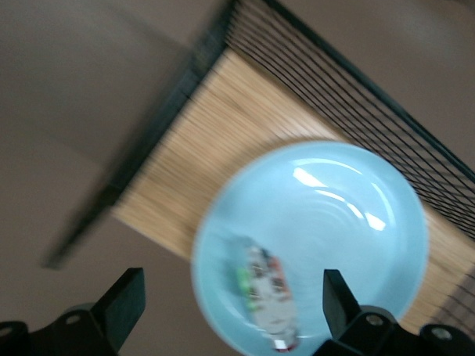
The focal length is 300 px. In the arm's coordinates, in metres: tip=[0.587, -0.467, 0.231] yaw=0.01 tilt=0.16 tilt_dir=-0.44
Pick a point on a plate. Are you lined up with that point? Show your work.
Plate: pixel (337, 207)
Where the gripper would land: (226, 241)
Error right in the picture ≈ 0.088 m
Error up in the picture ≈ 0.020 m
Picture right, in the arm's axes = (cos(yaw), sin(yaw)) = (cos(0.01), sin(0.01)) = (1.000, 0.010)
Picture up, in the arm's axes = (-sin(yaw), cos(yaw)) = (-0.010, 1.000)
Move = error right · picture right + error up · picture up = 0.088 · (1.000, 0.010) + 0.020 · (-0.010, 1.000) = (0.088, 0.021) m
Target = tip + move = (0.587, -0.467) + (0.088, 0.021) = (0.675, -0.446) m
Length of the move = √(0.088² + 0.021²) = 0.090 m
Lined up (within 0.02 m)? 0.090 ≥ 0.02, so no
